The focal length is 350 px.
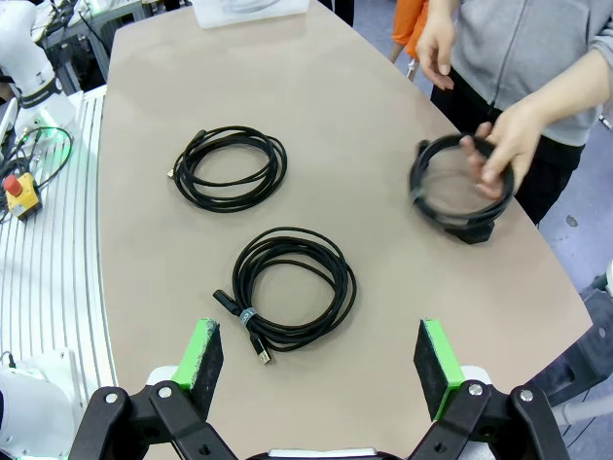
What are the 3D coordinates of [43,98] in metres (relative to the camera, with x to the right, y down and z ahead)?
(-0.697, -0.354, 0.701)

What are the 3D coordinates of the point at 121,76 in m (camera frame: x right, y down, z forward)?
(-0.422, -0.354, 0.675)

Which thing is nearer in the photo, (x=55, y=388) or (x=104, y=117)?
(x=55, y=388)

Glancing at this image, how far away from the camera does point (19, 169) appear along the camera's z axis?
684 millimetres

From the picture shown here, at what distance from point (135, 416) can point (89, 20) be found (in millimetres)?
2039

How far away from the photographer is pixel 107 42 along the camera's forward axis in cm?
170.5

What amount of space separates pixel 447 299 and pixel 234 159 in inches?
14.04

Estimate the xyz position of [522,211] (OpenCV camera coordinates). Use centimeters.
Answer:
(32.8, -3.0, 46.5)

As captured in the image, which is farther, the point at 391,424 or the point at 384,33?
the point at 384,33

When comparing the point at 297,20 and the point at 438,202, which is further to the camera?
the point at 297,20

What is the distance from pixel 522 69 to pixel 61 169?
1.034m

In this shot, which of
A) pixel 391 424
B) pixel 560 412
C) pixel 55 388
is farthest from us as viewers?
pixel 560 412

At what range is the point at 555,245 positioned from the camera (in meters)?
1.467

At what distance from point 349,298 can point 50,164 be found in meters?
0.832

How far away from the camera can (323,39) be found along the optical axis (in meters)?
0.732

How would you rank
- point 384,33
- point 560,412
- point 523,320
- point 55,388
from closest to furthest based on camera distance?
point 523,320 < point 55,388 < point 560,412 < point 384,33

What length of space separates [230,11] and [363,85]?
41.8cm

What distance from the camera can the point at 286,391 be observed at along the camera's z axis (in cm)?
33.8

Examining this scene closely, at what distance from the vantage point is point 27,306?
1.731 feet

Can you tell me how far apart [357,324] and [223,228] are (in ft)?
0.682

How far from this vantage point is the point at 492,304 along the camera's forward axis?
0.387 m

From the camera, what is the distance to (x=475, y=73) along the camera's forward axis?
0.619 metres

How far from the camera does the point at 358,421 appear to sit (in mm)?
320
